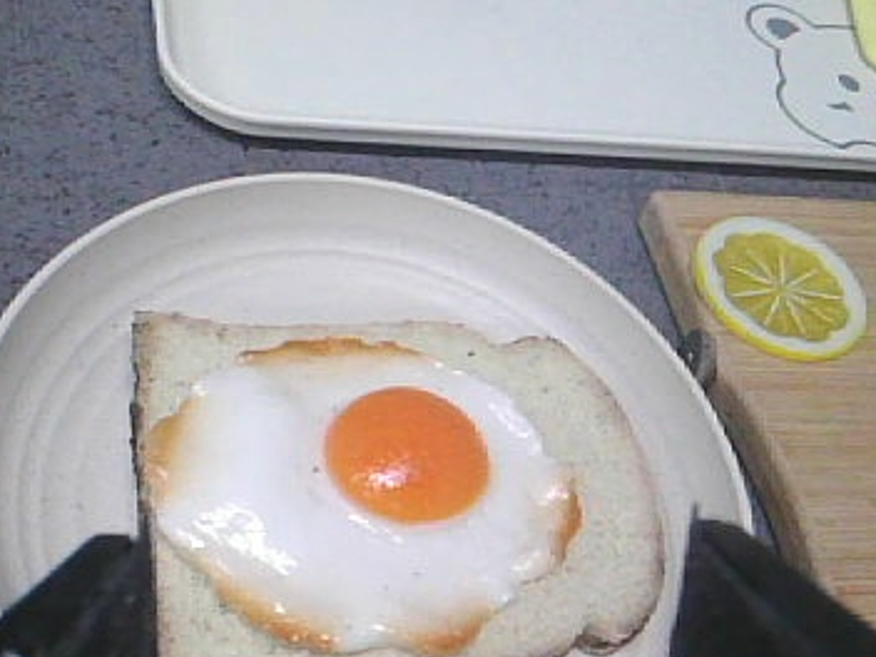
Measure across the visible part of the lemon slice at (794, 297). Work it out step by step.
Physical size ≈ 5.8 cm
Edge pixels: (702, 236), (857, 339)
Apparent size = sqrt((857 - 702)^2 + (339 - 236)^2) = 186 px
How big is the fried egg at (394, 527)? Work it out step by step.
Physical size ≈ 8.8 cm
Edge pixels: (237, 364), (484, 620)
Apparent size = sqrt((484 - 237)^2 + (620 - 364)^2) = 356 px
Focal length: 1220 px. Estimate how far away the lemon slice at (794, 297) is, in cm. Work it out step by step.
Distance from the camera = focal length * physical size / apparent size = 1220 * 5.8 / 186 = 38.0 cm
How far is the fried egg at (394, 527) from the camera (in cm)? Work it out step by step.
Distance from the camera = focal length * physical size / apparent size = 1220 * 8.8 / 356 = 30.2 cm
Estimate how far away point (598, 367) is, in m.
0.353
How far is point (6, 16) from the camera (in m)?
0.415
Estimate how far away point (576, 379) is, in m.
0.343
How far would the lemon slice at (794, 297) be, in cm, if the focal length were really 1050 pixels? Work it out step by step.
Distance from the camera = focal length * physical size / apparent size = 1050 * 5.8 / 186 = 32.7 cm
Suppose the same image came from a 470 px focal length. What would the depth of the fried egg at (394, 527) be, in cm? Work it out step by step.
Distance from the camera = focal length * physical size / apparent size = 470 * 8.8 / 356 = 11.6 cm
